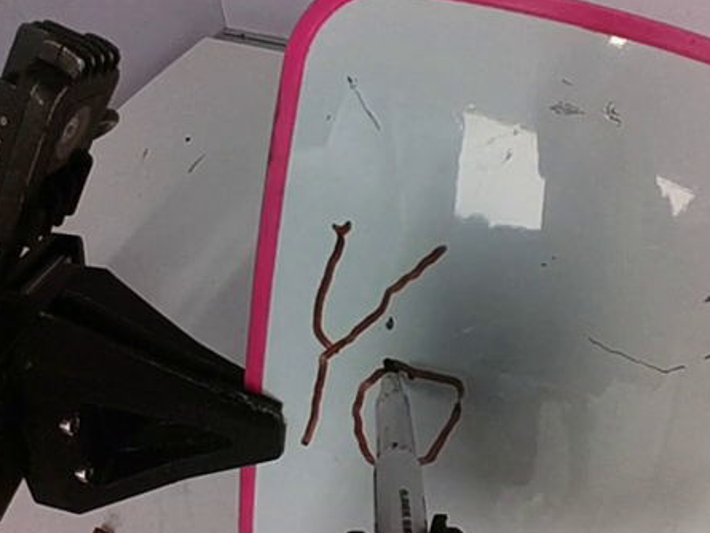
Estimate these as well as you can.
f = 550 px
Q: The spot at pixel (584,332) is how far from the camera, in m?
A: 0.123 metres from the camera.
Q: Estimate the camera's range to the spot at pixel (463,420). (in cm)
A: The camera is 14.2 centimetres from the spot at pixel (463,420).
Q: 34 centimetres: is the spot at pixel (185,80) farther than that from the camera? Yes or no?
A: Yes.
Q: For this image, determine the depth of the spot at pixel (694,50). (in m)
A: 0.097 metres from the camera.
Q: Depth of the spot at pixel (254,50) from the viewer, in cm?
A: Around 61.2 centimetres.
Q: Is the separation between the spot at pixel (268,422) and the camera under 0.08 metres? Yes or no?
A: No.
